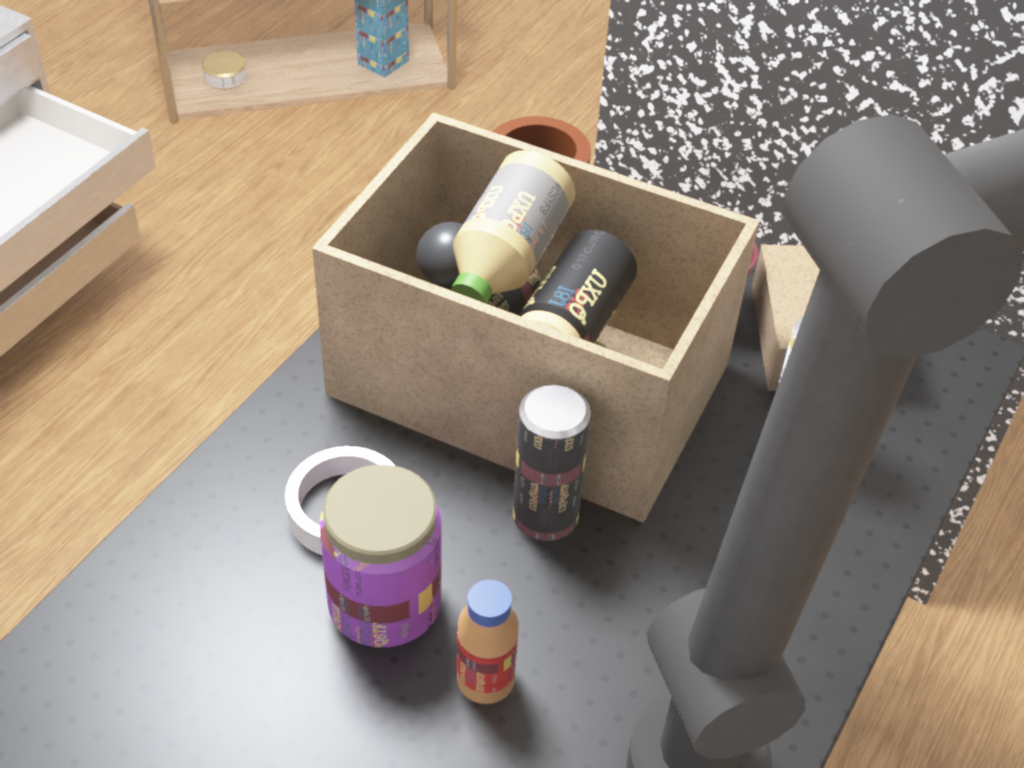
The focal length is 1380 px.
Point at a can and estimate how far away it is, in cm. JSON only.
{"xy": [550, 461], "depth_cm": 102.8}
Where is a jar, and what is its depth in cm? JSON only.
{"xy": [584, 286], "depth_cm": 110.2}
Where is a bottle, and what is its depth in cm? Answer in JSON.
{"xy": [511, 225], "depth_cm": 108.7}
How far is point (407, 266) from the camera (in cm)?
125.2
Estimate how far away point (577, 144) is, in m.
1.379
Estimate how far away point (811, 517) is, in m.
0.717
